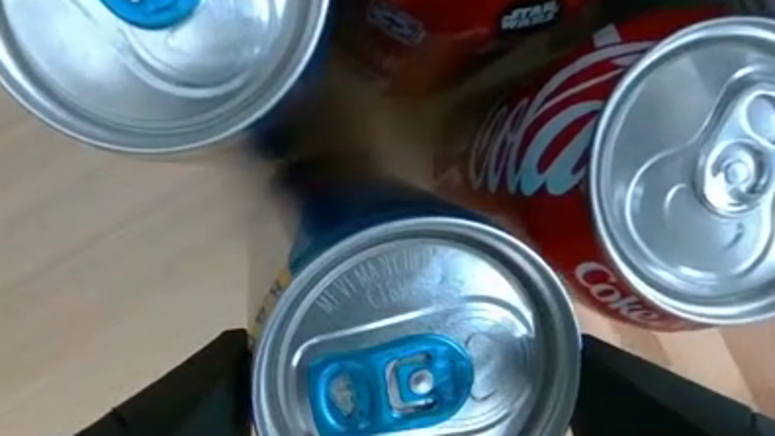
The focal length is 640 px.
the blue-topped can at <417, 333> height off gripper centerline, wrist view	up 10 millimeters
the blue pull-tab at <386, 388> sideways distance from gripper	left 7 millimeters
